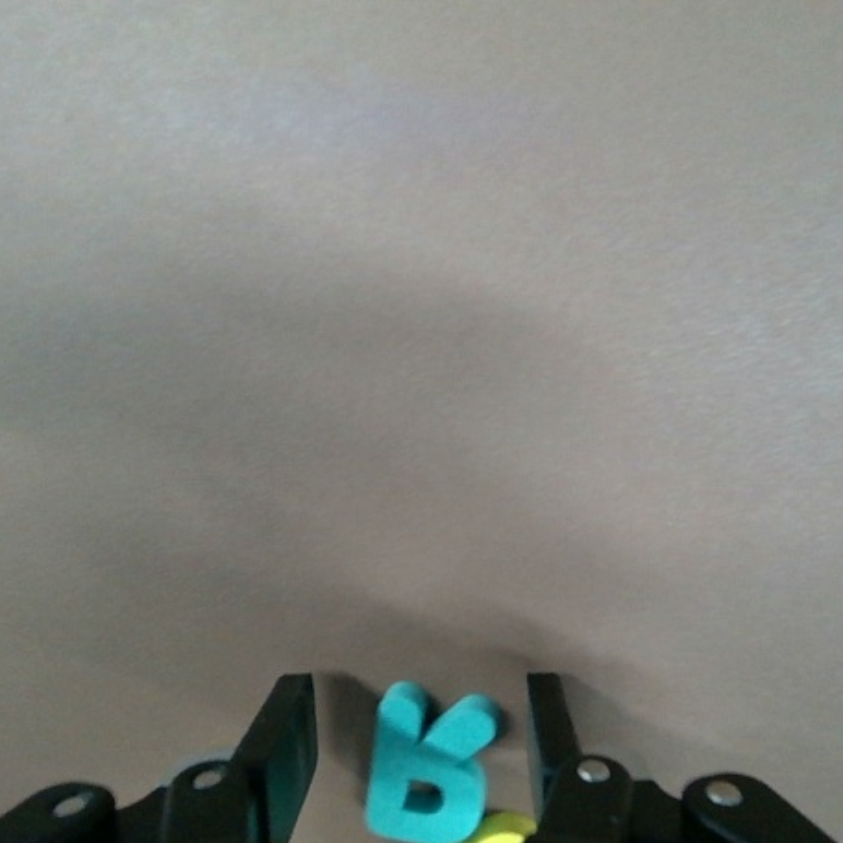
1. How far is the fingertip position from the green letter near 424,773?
1.5 centimeters
